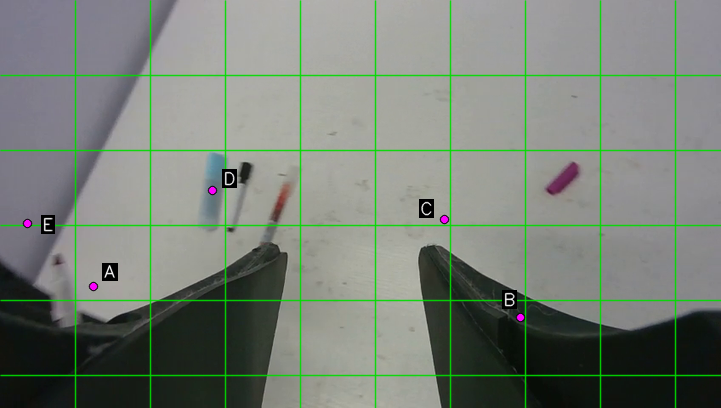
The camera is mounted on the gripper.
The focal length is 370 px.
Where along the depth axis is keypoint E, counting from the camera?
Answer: 59.9 cm
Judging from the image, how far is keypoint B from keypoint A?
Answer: 66.8 cm
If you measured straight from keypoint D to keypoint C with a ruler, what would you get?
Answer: 33.5 cm
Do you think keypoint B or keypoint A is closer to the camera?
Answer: keypoint B
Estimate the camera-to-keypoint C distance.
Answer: 43.4 cm
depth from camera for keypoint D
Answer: 54.3 cm
